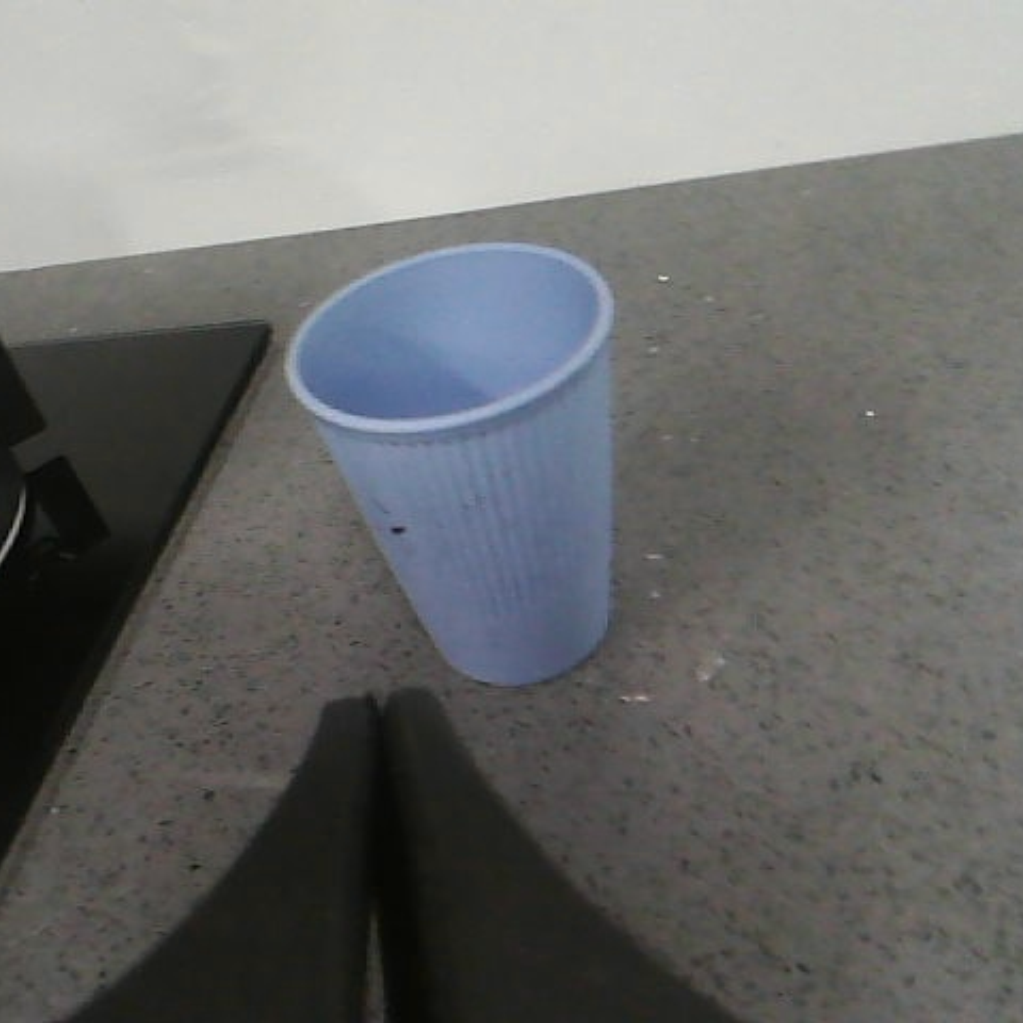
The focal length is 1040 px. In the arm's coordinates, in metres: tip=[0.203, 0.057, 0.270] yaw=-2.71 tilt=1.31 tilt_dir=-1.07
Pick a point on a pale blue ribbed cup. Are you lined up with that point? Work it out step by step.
Pale blue ribbed cup: at (452, 374)
Spot straight below the gripper: below the picture
Gap right in the picture ≈ 0.004 m
Gap up in the picture ≈ 0.192 m
Picture right, in the arm's axes = (cos(yaw), sin(yaw)) = (cos(-2.71), sin(-2.71)) = (-0.908, -0.418)
Picture up, in the arm's axes = (-sin(yaw), cos(yaw)) = (0.418, -0.908)
Move = gap right × picture right + gap up × picture up = 0.004 × (-0.908, -0.418) + 0.192 × (0.418, -0.908) = (0.077, -0.176) m
Target = tip + move = (0.203, 0.057) + (0.077, -0.176) = (0.280, -0.119) m
Length of the move = √(0.077² + (-0.176)²) = 0.192 m
Lined up (within 0.02 m)? 0.192 ≥ 0.02, so no
